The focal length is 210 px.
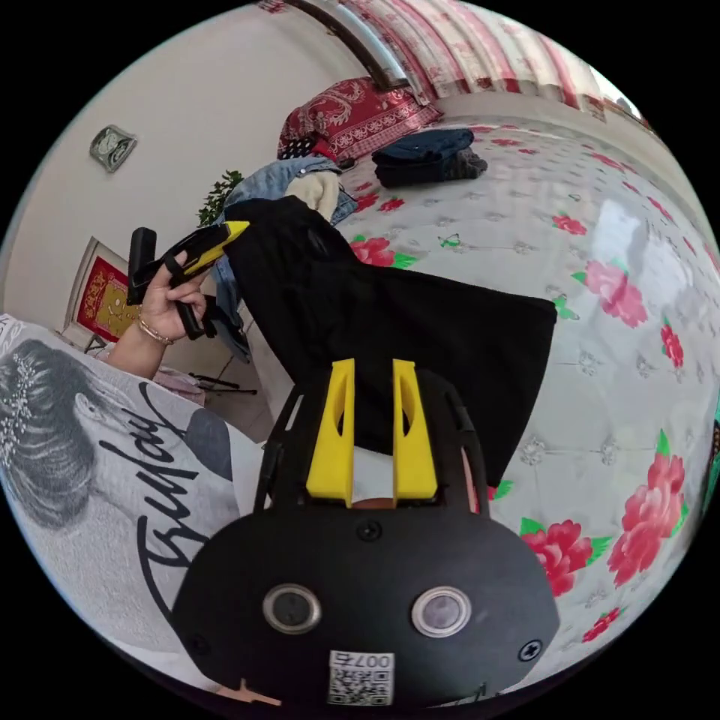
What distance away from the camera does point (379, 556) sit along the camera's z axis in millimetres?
38

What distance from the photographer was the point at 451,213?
40.9 centimetres

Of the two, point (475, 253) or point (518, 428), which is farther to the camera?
point (475, 253)

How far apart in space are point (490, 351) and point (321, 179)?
81.6 centimetres

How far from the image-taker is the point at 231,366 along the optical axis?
2207 mm

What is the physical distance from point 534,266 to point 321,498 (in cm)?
43.8

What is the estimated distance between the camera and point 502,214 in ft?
1.115

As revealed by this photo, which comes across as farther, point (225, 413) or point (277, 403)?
point (225, 413)

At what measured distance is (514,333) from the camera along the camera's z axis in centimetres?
24.5

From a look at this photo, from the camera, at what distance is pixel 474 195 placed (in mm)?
402

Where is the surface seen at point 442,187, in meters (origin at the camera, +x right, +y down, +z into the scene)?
(0.240, -0.544, 0.472)

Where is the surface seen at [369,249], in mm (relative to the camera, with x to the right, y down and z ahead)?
(16, -296, 478)

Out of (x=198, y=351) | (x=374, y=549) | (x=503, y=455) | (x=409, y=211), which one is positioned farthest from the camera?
(x=198, y=351)

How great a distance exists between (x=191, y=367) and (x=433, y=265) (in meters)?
2.451

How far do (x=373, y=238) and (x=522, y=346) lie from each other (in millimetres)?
441

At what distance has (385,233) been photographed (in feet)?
1.571

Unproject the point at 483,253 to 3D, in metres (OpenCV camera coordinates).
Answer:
(0.228, -0.216, 0.327)

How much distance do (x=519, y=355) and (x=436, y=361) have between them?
11.5 centimetres

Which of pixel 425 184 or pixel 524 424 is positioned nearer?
pixel 524 424

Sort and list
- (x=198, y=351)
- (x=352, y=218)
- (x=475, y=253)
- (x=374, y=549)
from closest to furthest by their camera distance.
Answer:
1. (x=374, y=549)
2. (x=475, y=253)
3. (x=352, y=218)
4. (x=198, y=351)

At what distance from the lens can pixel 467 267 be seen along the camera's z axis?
1.084ft

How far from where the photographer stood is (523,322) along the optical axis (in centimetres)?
24.3

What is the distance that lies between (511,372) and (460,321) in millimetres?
101
